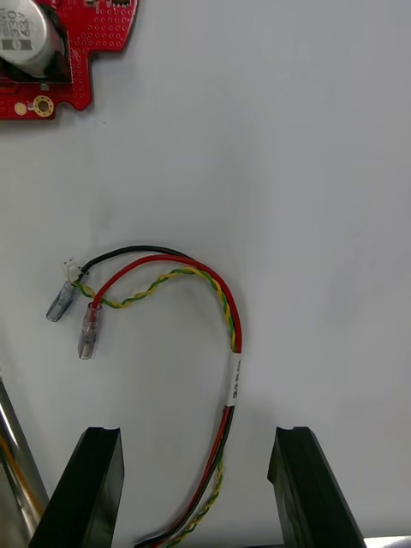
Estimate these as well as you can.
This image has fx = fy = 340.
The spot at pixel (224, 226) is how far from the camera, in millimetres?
115 mm
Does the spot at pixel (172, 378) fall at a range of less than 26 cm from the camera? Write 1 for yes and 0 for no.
1
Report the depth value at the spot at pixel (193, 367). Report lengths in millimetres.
133 mm
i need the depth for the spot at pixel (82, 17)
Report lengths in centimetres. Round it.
10 cm
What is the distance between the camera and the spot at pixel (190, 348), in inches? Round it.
5 in
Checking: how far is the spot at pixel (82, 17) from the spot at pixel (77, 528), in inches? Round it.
5 in
